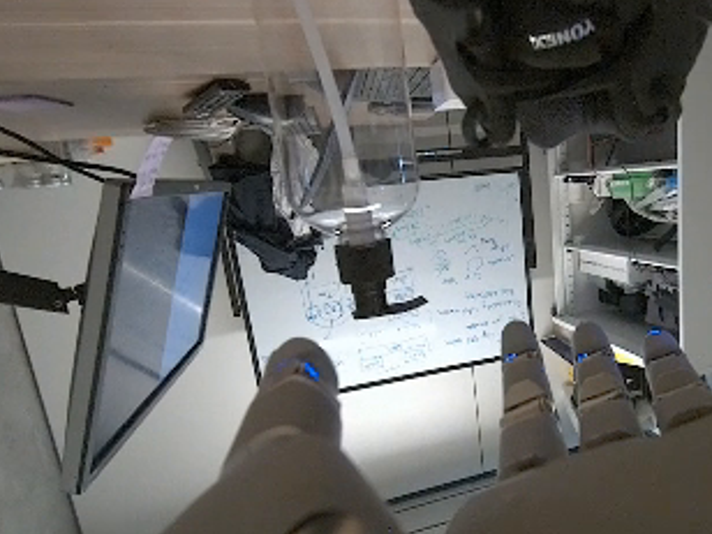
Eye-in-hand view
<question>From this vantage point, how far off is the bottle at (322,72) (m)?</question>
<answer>0.27 meters</answer>
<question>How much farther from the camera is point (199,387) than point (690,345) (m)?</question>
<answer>1.07 meters</answer>
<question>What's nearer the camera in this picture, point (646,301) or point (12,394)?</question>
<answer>Point (646,301)</answer>
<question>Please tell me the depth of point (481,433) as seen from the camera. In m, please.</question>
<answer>2.56 meters</answer>
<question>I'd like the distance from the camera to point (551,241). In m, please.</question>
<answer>2.30 meters</answer>
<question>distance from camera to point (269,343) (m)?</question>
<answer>2.20 meters</answer>
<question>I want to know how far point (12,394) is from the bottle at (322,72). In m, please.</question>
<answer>2.40 meters</answer>
